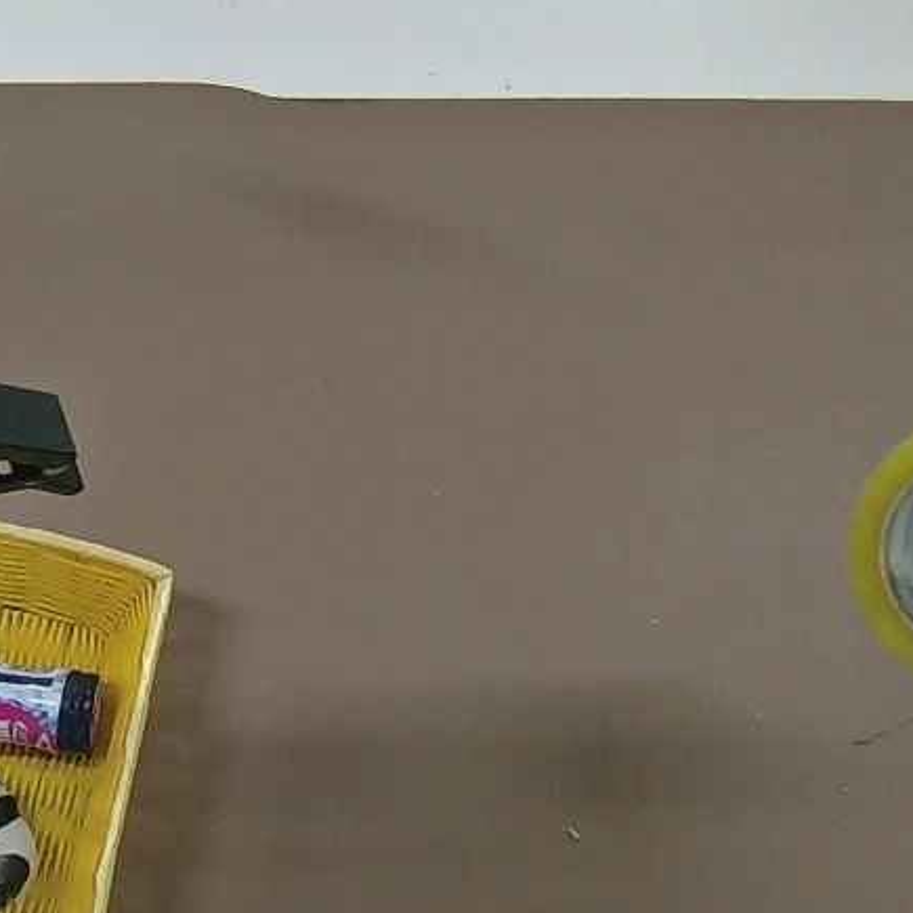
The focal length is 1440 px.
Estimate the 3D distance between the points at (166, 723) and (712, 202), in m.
0.484
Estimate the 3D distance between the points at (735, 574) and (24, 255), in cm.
49.2
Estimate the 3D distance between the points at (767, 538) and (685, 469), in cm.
6.7
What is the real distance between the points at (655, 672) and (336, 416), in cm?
25.4
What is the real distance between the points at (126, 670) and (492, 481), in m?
0.256
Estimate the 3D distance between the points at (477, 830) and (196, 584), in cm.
22.8
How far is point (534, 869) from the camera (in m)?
0.862
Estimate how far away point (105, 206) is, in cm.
92.2
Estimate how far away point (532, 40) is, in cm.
94.1
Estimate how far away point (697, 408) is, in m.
0.901
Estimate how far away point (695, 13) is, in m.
0.949
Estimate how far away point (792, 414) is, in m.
0.901
